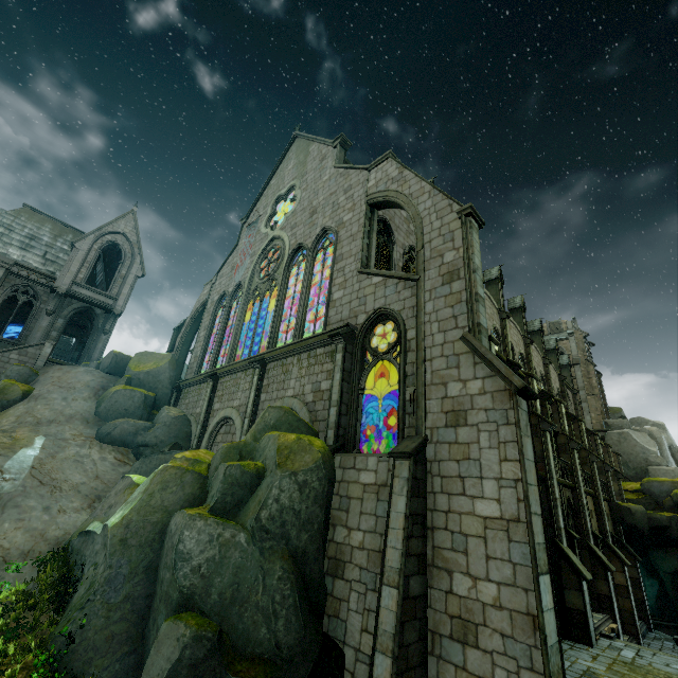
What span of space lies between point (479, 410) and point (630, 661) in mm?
13619

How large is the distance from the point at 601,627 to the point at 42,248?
1684 inches

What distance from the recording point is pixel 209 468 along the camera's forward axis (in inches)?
462

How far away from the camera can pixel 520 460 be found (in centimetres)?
773

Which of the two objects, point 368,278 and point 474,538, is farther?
point 368,278

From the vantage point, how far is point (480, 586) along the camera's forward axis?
7.51 meters

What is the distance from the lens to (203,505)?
9891 millimetres

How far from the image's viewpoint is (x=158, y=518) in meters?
9.87

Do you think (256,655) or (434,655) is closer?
(256,655)

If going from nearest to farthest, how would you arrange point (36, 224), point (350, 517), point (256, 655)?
point (256, 655) → point (350, 517) → point (36, 224)

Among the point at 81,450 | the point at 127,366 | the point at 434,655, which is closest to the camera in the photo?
the point at 434,655

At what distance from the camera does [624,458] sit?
39.5m

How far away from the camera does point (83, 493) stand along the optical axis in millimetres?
13484

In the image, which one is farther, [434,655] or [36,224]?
[36,224]

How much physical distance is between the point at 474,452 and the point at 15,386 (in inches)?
920

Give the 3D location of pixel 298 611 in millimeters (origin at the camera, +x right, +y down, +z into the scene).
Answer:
(-906, 6060, 7531)

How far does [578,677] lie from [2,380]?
29243 millimetres

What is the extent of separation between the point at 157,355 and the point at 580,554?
2965 centimetres

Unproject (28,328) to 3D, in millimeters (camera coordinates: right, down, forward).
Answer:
(-22242, -720, 24250)

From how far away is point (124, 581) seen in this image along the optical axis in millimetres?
8781

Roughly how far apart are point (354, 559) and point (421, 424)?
13.3ft

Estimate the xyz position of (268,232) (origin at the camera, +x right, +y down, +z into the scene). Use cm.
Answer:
(-498, -753, 2397)

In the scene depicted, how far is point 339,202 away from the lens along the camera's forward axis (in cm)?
1855
